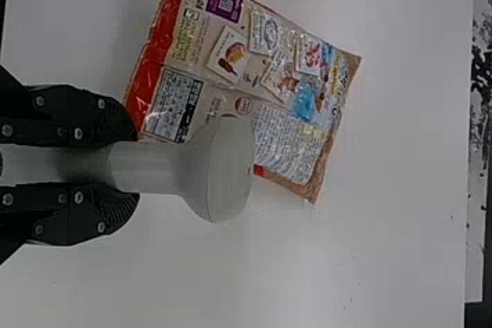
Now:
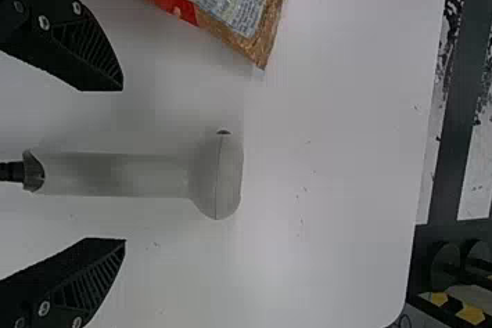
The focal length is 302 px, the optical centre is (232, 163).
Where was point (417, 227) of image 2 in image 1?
[468, 305]
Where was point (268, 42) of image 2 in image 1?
[318, 184]
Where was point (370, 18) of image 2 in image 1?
[403, 147]
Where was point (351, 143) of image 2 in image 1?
[391, 255]
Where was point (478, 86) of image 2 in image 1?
out of view
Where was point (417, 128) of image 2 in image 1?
[455, 235]
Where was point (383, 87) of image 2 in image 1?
[418, 203]
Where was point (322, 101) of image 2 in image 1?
[363, 221]
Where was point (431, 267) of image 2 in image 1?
out of view
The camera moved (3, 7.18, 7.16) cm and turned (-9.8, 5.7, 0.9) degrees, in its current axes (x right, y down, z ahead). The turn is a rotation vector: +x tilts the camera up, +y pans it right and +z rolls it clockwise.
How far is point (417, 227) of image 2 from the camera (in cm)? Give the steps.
In image 1: (468, 305)
Lens distortion: small
Corrected for the turn = (468, 305) rotated by (9.8, -5.7, -0.9) degrees = (413, 236)
Disparity in y = 236 − 227 = 9 px, too small to triangulate
Depth ≈ 174.4 cm
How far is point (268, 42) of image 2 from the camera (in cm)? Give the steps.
In image 1: (318, 184)
Lens distortion: small
Corrected for the turn = (318, 184) rotated by (9.8, -5.7, -0.9) degrees = (286, 131)
Disparity in y = 131 − 42 = 89 px
Pixels from centre = 131 − 163 = -32 px
Depth = (focal length × move down − pixels from centre × move ahead) ÷ disparity = (302 × 7.18 − (-32) × 7.16) ÷ 89 = (2168.36 − (-229.12)) ÷ 89 = 2397.48 ÷ 89 = 26.9 cm
